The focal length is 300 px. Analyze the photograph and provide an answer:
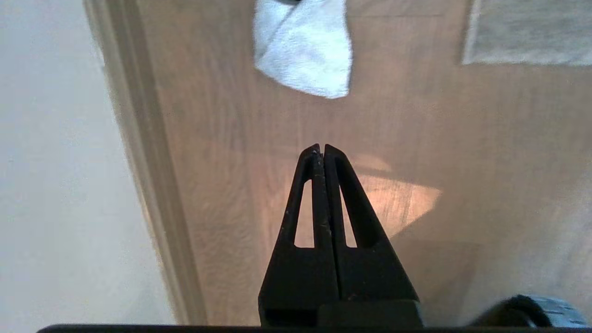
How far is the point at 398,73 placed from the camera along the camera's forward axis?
1.245 feet

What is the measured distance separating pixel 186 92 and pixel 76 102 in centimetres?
14.0

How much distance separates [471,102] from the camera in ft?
1.26

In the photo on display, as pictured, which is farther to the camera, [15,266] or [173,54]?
[173,54]

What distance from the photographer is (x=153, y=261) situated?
466 mm

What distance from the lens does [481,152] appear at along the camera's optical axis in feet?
1.36

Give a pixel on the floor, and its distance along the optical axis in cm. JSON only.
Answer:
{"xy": [463, 138], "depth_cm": 40.8}

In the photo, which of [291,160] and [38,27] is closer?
[38,27]

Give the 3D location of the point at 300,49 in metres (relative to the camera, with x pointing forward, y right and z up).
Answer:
(0.334, 0.006, 0.135)

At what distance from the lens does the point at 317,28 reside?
0.33 meters

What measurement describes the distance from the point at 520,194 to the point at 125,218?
1.805 feet

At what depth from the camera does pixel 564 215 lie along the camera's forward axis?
0.44m

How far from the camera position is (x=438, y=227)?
0.48m

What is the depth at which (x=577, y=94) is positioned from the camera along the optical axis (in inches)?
14.40

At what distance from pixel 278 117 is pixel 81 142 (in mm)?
232

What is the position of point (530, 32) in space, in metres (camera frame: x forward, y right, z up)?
(0.335, 0.264, 0.156)

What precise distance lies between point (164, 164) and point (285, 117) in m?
0.20
